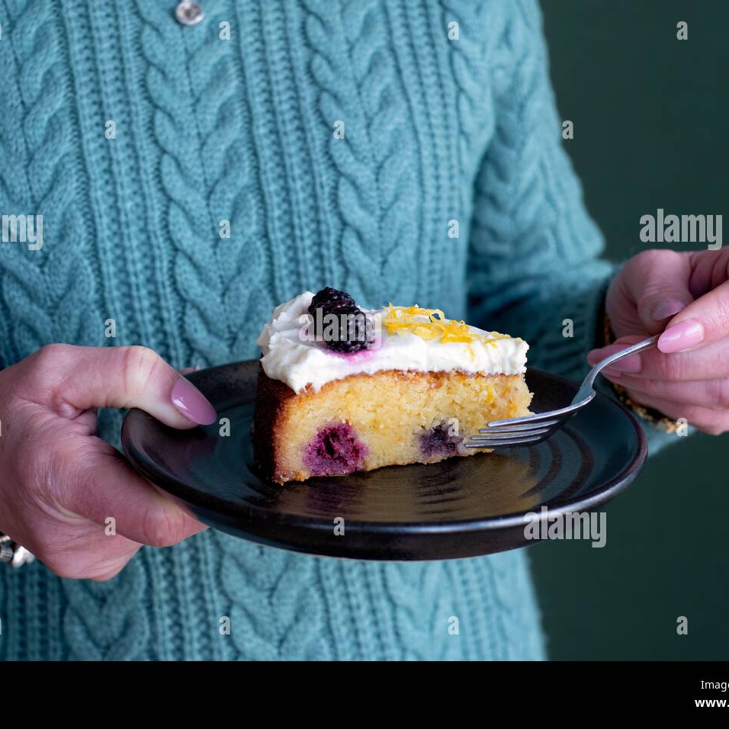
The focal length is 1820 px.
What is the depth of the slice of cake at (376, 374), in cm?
66.5
